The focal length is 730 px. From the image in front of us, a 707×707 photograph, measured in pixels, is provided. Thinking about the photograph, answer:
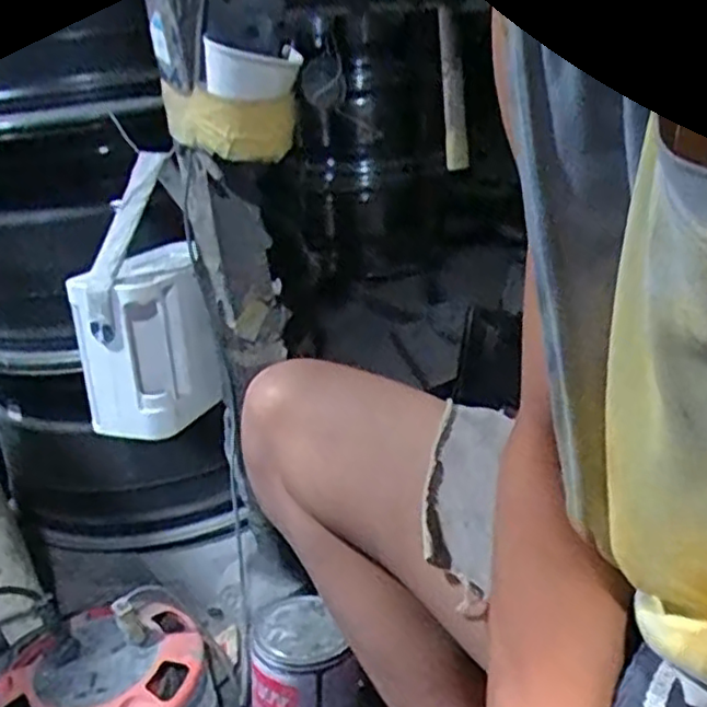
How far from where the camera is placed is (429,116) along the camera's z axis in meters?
1.779

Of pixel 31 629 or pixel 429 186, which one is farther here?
pixel 429 186

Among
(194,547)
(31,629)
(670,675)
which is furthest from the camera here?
(194,547)

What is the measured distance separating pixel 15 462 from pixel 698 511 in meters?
0.979

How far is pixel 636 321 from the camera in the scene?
0.254m

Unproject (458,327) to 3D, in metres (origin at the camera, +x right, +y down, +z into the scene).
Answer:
(0.209, -0.051, 1.466)

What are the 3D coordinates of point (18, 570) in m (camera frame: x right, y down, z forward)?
(-0.367, 0.238, 0.804)

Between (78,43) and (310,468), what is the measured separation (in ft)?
2.117

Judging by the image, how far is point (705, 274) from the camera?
0.207m

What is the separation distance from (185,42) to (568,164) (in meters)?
0.451

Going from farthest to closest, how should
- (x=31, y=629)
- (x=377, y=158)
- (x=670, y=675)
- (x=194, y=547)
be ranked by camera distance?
(x=377, y=158)
(x=194, y=547)
(x=31, y=629)
(x=670, y=675)

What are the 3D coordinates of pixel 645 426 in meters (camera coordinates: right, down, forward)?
(0.104, 0.026, 0.262)

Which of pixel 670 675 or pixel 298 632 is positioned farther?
pixel 298 632

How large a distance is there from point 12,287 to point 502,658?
707 mm

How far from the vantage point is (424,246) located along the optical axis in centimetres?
174.4

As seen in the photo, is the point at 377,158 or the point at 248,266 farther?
the point at 377,158

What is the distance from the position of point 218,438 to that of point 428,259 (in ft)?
2.871

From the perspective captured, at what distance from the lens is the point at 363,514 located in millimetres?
496

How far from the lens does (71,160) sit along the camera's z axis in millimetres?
909

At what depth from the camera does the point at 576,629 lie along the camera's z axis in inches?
13.71

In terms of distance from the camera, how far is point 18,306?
853 mm

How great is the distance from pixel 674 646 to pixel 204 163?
1.723ft

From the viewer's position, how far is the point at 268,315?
0.735 metres
